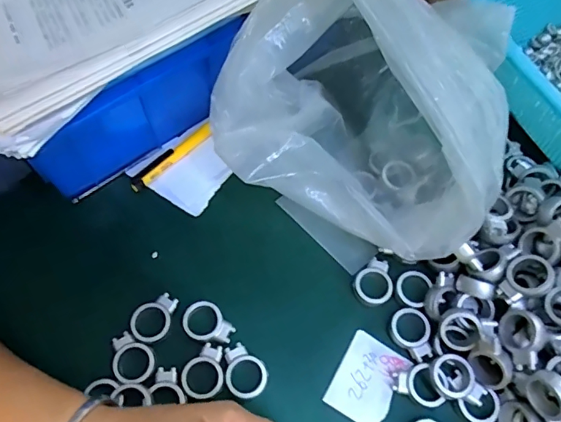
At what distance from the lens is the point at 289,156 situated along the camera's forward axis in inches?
11.62

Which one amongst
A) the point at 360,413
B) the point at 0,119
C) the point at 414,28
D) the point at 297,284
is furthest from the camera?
the point at 297,284

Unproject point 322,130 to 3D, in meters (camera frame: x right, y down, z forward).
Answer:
(0.029, -0.056, 0.327)

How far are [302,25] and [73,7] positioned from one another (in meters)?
0.153

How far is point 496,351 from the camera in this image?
0.282m

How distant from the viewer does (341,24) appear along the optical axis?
37.0 cm

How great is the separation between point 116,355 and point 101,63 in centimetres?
17.8

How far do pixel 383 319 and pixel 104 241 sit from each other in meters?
0.207

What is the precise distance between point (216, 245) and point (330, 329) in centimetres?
10.1

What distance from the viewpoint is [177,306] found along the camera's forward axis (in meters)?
0.316

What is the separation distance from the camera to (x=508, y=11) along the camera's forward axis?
1.072 ft

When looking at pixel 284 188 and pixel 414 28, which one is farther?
pixel 284 188

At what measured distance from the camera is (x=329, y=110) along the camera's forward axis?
32.1 cm

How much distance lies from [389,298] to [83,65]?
241 mm

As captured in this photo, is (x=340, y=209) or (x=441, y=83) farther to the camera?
(x=340, y=209)

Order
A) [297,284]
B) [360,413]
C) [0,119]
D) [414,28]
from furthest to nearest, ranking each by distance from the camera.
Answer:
[297,284]
[360,413]
[0,119]
[414,28]

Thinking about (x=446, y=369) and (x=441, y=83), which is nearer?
(x=441, y=83)

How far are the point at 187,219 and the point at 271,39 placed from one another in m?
0.153

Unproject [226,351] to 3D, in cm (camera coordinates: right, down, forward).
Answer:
(-3.5, 9.0, 30.3)

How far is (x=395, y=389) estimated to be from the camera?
29.9 cm

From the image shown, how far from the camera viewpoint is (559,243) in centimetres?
29.3

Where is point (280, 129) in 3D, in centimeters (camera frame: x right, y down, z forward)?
(0.0, -5.0, 28.9)

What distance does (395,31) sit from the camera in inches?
8.81
